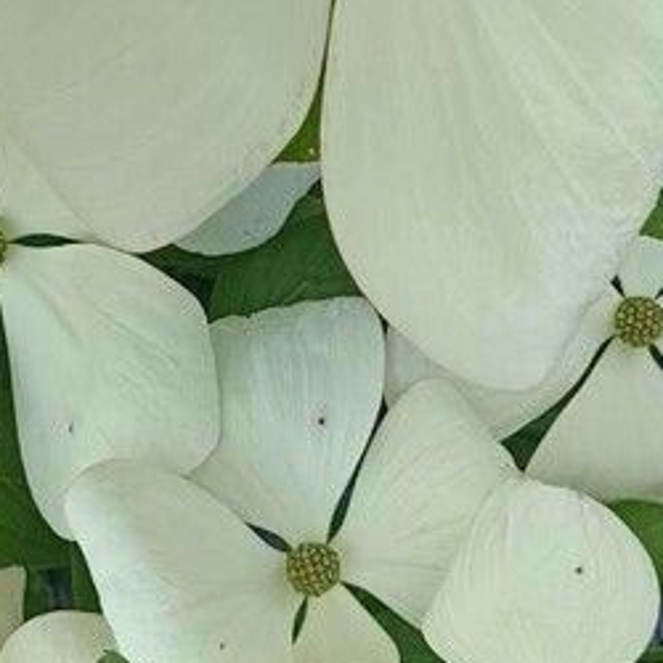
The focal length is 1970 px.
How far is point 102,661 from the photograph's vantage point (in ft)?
1.22

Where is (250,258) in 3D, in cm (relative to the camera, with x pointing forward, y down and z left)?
(42, -2, 2)

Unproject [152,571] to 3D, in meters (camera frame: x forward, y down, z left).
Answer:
(0.39, 0.05, 0.03)

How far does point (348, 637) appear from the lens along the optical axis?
16.7 inches

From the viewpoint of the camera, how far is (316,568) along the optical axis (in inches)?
16.7

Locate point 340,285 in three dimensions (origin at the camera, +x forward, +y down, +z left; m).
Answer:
(0.42, -0.01, 0.00)

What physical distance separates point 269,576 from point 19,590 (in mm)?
67

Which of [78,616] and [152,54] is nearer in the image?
[152,54]

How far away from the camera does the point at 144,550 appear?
1.26ft

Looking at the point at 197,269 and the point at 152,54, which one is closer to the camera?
the point at 152,54

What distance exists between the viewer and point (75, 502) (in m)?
0.37

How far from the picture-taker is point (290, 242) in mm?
417

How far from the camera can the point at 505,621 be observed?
388mm

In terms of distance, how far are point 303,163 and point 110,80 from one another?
0.07 meters

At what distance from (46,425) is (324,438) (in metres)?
0.06

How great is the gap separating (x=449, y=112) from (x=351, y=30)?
2 cm

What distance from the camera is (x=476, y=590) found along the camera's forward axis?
39 cm

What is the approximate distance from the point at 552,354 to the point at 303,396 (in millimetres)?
131

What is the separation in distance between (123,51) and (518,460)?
0.75 feet

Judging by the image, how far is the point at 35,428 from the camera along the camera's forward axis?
0.41 meters
